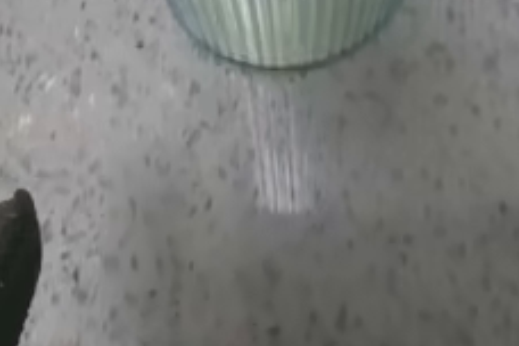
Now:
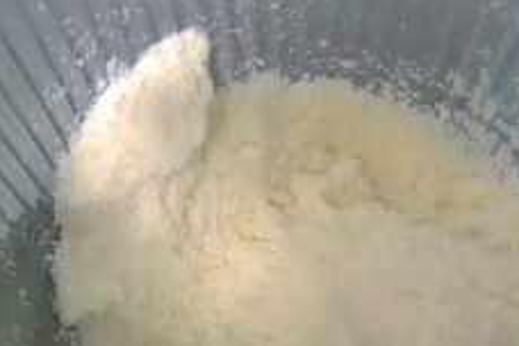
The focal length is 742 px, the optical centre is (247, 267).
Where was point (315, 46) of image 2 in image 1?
out of view
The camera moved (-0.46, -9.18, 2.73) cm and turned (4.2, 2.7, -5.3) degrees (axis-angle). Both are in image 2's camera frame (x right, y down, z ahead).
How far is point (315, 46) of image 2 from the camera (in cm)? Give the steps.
Match in image 1: out of view, so can't triangulate
Estimated depth ≈ 12.4 cm
